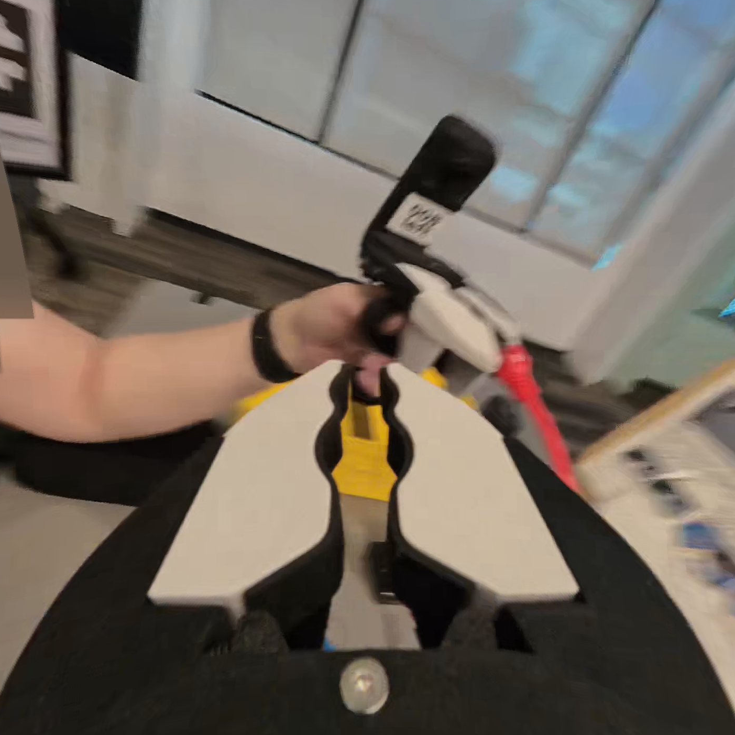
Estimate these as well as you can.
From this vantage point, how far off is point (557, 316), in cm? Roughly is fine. ~345 centimetres
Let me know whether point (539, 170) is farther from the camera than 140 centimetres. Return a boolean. true
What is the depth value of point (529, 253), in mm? ~3140 millimetres
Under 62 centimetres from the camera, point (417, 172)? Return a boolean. true
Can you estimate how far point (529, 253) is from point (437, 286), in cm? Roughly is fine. ~321 centimetres
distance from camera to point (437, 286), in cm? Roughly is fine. ~24 centimetres
